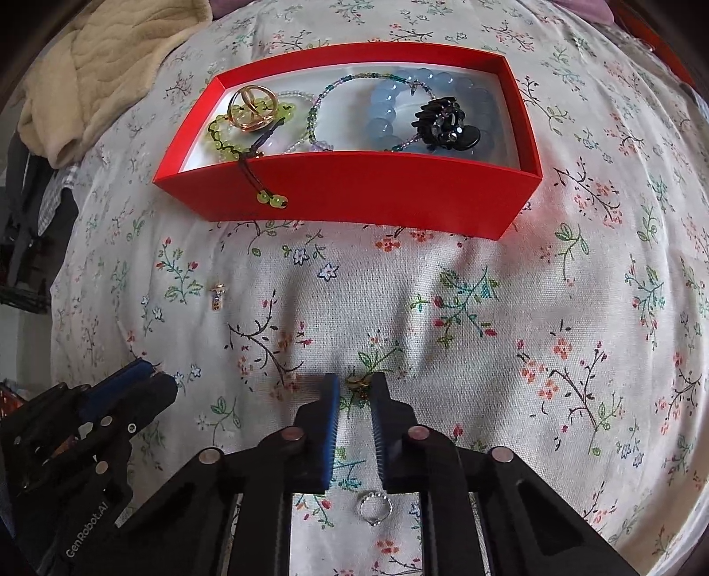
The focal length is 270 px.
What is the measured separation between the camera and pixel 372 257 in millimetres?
129

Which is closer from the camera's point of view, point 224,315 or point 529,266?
point 529,266

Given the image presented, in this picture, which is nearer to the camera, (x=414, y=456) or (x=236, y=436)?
(x=414, y=456)

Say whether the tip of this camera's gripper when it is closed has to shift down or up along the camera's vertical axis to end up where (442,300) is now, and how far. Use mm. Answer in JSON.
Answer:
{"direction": "up", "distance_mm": 42}

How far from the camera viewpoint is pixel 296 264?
0.443 feet

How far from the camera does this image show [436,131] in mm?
85

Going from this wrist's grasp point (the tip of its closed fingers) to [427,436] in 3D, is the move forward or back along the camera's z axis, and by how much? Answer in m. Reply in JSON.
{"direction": "back", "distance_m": 0.055}

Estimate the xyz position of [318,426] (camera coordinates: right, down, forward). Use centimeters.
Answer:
(-1.2, 3.8, 8.3)

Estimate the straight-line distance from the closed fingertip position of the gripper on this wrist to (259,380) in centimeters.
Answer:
5.1

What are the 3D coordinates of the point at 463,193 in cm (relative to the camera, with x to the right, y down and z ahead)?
(4.1, -4.5, 9.1)

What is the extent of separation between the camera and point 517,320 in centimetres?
10.9

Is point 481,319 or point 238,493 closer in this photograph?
point 238,493

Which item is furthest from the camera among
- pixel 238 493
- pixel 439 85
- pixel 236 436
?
pixel 236 436

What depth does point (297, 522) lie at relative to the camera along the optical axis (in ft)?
0.37

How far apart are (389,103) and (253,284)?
0.12m

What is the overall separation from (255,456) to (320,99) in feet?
0.50

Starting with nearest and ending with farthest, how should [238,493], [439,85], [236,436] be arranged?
[238,493] < [439,85] < [236,436]

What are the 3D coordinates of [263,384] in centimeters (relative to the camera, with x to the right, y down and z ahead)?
(-4.7, 3.7, 13.1)

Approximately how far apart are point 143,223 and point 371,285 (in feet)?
0.63

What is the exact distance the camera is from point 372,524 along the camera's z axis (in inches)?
4.19

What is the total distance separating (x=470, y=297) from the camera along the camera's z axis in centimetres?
11.8

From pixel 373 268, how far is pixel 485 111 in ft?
0.32

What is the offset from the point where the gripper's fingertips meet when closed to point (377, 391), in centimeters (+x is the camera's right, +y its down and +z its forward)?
(0.7, -0.5, -2.4)

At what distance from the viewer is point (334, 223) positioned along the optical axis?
5.35 inches

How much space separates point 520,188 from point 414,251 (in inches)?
2.35

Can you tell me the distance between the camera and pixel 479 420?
10.7cm

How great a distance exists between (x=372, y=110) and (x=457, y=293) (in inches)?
3.80
